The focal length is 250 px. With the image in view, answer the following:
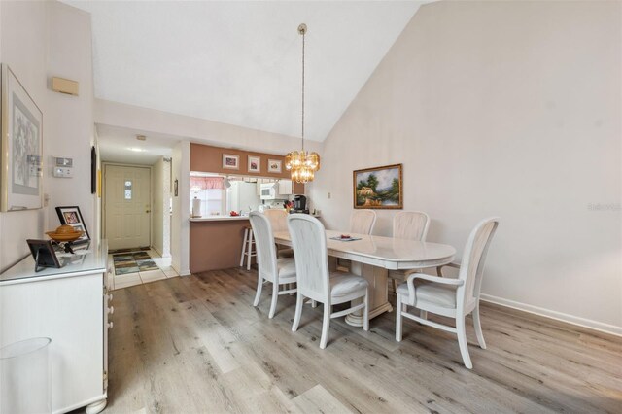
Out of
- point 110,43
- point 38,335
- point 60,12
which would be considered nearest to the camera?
point 38,335

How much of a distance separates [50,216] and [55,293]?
1.32m

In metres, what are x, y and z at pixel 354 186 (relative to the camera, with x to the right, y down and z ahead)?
(0.76, -0.37, 4.40)

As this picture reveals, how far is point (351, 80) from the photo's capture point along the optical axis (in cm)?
413

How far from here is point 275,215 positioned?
3352mm

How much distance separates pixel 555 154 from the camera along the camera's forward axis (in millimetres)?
2453

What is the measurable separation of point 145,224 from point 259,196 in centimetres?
312

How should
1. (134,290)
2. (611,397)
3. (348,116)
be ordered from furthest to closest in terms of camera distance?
(348,116)
(134,290)
(611,397)

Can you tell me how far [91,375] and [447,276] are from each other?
346 centimetres

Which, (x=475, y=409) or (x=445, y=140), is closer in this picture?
(x=475, y=409)

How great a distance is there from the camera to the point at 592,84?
228 centimetres

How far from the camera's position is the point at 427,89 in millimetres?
3391

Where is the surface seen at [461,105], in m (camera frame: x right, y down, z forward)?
(1.84, -1.24, 3.08)

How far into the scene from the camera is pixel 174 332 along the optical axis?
2.16m

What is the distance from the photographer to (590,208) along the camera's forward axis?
2285mm

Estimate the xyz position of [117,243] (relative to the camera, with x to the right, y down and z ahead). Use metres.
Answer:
(-4.44, 0.84, 5.76)

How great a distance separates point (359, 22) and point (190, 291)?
412cm

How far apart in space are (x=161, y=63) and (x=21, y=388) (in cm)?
305

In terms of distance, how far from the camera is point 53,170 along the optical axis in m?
2.09

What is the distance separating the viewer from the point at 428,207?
3402mm

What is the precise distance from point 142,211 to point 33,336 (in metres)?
5.76

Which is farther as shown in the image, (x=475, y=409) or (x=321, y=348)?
(x=321, y=348)

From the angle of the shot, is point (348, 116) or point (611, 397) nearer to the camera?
point (611, 397)
